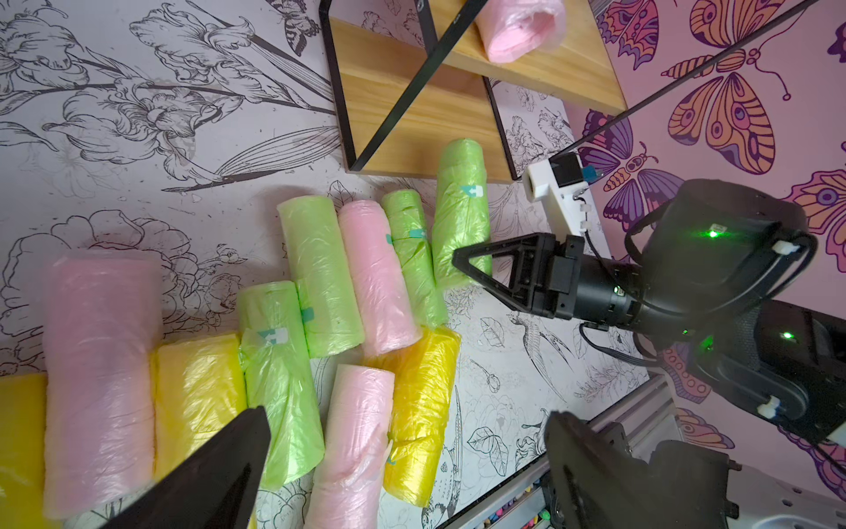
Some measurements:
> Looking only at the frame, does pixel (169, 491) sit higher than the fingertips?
no
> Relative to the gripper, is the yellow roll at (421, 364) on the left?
no
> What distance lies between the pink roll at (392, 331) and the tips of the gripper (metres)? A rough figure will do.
0.18
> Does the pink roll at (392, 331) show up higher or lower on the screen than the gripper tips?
higher
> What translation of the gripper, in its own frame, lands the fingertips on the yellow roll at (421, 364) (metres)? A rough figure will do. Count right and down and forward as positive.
[0.01, 0.12, 0.15]
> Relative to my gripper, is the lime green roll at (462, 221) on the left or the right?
right
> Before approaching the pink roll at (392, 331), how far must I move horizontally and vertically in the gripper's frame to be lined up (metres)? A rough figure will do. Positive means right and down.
[-0.02, 0.09]
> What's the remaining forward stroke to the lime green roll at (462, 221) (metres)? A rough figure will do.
0.22
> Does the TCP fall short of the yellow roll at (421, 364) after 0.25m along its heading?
no
